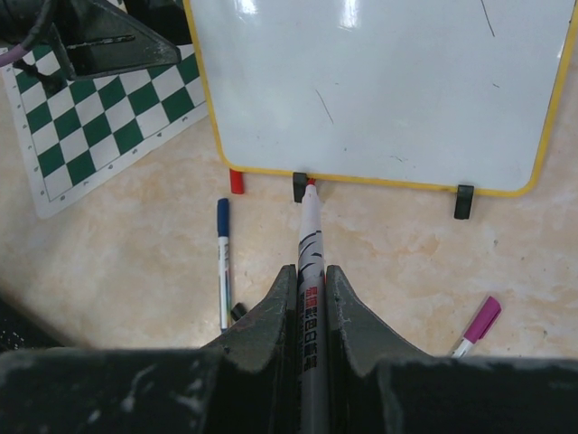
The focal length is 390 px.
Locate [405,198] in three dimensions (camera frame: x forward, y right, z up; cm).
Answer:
(37.0, 11.4, 1.8)

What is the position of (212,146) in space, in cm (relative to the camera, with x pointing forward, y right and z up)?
(45.9, -8.6, 8.1)

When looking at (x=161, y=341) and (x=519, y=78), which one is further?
(x=161, y=341)

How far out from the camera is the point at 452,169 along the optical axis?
325 mm

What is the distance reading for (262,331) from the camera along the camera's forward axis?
8.5 cm

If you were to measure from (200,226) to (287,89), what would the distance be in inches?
7.15

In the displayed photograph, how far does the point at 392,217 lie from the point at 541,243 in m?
0.13

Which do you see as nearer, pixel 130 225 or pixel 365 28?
pixel 365 28

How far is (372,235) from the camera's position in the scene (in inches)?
14.65

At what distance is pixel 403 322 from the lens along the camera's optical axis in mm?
344

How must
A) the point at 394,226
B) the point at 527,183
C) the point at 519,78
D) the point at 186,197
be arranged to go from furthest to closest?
1. the point at 186,197
2. the point at 394,226
3. the point at 527,183
4. the point at 519,78

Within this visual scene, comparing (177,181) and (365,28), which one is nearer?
(365,28)

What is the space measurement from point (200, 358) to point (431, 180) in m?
0.34

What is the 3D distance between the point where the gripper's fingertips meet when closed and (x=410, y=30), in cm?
22.1

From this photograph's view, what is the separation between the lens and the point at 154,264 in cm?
44.5

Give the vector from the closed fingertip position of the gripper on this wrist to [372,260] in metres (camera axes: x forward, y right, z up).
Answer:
(0.218, 0.070, -0.020)

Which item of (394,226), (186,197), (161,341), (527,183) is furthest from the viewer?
(186,197)

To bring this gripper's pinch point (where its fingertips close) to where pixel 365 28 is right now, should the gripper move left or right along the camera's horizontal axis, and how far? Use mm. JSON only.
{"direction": "right", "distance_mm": 48}

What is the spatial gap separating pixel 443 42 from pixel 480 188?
12.6 cm

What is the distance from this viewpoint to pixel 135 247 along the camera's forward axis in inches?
18.09

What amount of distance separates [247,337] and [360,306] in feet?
0.11

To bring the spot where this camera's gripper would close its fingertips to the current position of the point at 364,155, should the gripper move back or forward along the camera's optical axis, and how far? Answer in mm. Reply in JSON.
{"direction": "forward", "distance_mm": 202}

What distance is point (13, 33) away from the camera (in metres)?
0.34

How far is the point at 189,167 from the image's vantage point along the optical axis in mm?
462

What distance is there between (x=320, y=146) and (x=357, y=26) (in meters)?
0.11

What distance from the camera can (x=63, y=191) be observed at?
51.5cm

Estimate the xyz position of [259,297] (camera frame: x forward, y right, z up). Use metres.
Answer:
(0.395, -0.028, -0.080)
